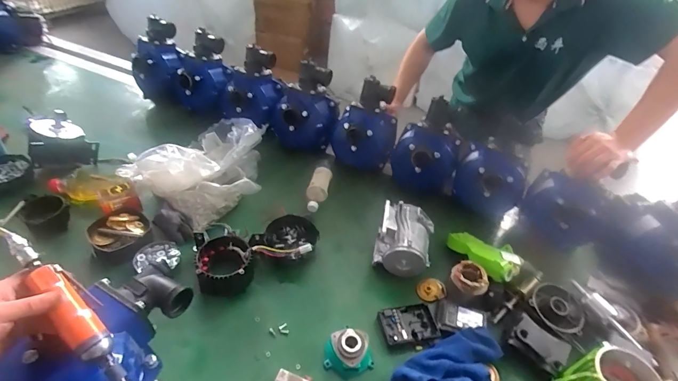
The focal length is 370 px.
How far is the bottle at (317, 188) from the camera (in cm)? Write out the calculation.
Endpoints: (332, 157), (310, 213)
Physical size ≈ 19.3 cm
Size in pixels = √((332 − 310)² + (213 − 157)²) = 60 px
Distance = focal length × physical size ÷ size in pixels = 370 × 19.3 ÷ 60 = 119.0 cm
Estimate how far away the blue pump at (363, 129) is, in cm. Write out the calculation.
Endpoints: (385, 85), (351, 168)
Physical size ≈ 29.8 cm
Size in pixels = √((385 − 351)² + (168 − 85)²) = 90 px
Distance = focal length × physical size ÷ size in pixels = 370 × 29.8 ÷ 90 = 122.5 cm
